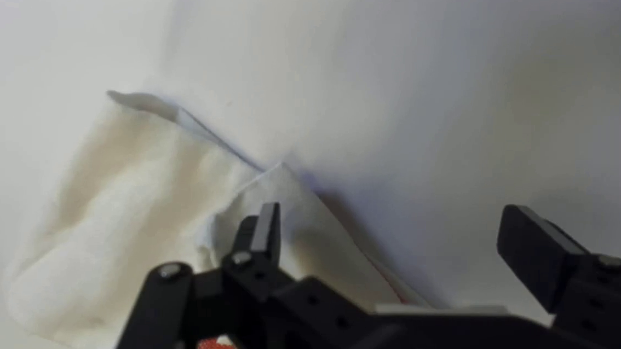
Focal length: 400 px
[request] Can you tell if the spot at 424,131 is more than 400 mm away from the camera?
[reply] No
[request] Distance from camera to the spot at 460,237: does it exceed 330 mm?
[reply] No
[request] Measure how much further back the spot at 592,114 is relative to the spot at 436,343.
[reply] The distance from the camera to the spot at 592,114 exceeds that to the spot at 436,343 by 95 mm.
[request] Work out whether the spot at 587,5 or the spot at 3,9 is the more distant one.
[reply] Looking at the spot at 587,5 and the spot at 3,9, the one further back is the spot at 3,9.
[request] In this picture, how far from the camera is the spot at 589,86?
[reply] In camera coordinates, the spot at 589,86 has a depth of 174 mm.
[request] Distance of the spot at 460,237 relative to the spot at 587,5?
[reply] A straight line from the spot at 587,5 to the spot at 460,237 would be 114 mm long.
